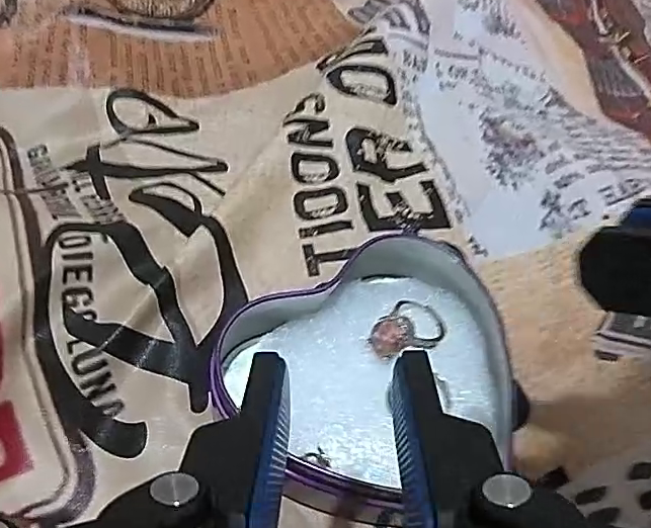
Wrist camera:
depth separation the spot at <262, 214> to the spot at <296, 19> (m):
0.202
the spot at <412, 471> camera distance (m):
0.090
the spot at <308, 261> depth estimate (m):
0.249
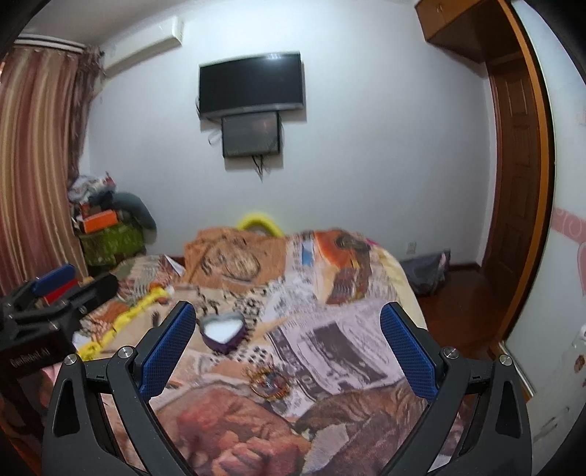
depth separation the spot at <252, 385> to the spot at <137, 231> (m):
1.325
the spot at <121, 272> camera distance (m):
1.031
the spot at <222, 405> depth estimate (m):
0.227
